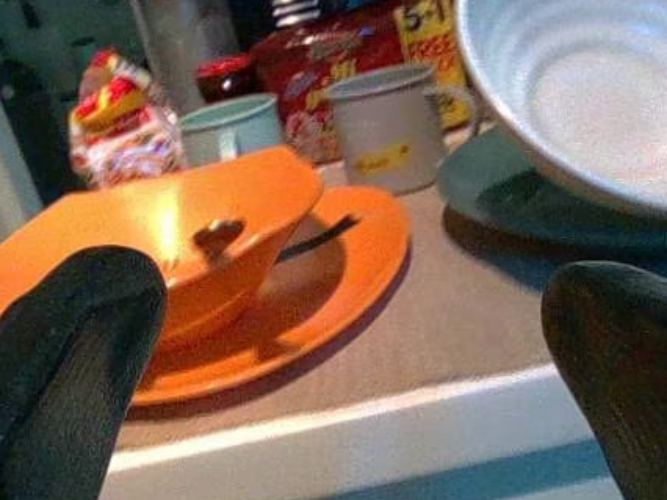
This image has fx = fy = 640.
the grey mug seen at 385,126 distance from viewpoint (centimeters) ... 43.4
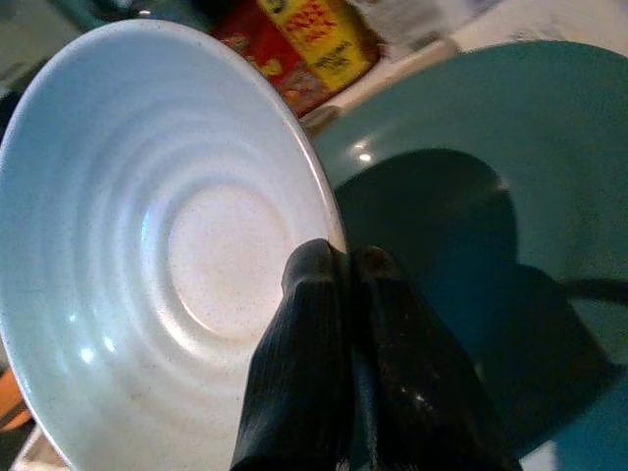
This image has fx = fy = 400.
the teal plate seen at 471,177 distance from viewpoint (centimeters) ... 17.6
